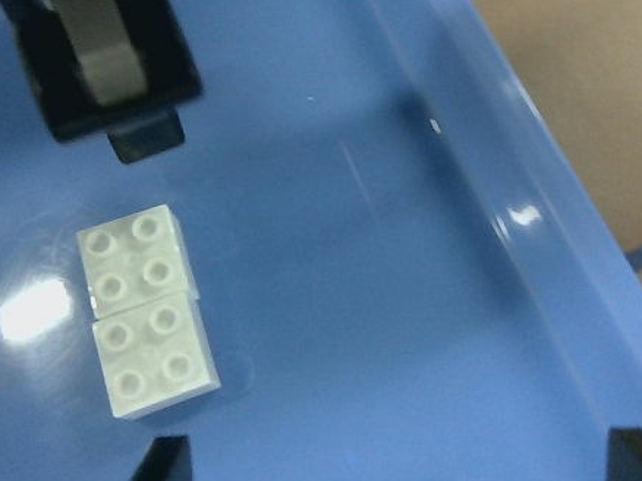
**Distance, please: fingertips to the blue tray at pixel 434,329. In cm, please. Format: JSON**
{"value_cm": 9.2}

